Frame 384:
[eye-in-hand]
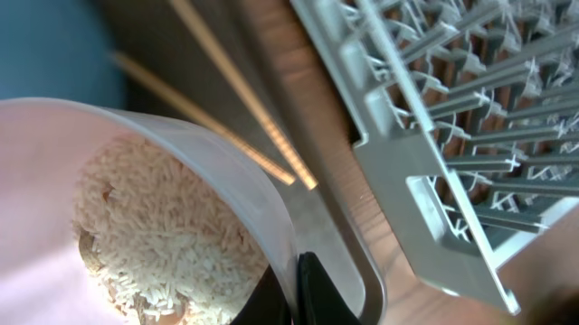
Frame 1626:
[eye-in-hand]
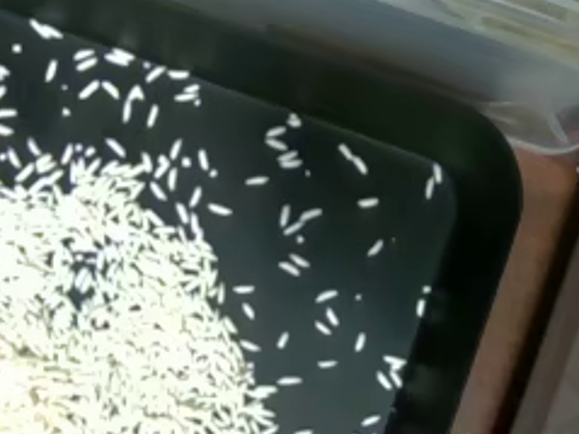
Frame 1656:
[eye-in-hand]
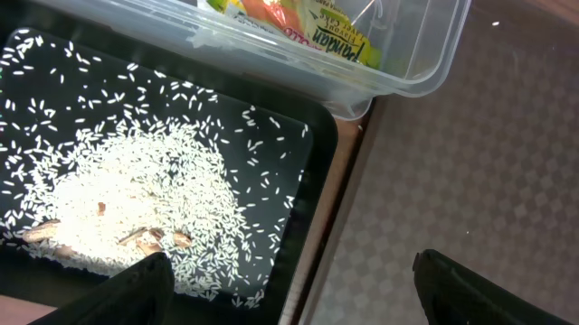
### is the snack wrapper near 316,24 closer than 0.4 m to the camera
yes

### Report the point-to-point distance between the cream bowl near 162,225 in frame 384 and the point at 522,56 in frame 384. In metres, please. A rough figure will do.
0.38 m

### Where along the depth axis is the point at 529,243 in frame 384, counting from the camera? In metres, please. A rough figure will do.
0.33 m

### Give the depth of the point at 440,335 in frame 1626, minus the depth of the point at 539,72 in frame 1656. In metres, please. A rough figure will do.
-0.04 m

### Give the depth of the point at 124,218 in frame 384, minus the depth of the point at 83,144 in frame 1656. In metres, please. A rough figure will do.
-0.11 m

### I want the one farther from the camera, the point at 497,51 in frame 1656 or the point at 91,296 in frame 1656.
the point at 497,51 in frame 1656

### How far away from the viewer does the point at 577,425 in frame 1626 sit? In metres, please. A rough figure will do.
0.24 m

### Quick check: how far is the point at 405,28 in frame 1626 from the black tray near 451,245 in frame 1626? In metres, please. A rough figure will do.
0.07 m

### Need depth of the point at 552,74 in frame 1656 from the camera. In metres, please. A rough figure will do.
0.28 m

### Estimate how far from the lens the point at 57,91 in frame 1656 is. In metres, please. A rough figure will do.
0.22 m

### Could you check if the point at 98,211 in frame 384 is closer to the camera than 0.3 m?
yes

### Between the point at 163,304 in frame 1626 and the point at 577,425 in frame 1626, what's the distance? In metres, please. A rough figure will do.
0.14 m

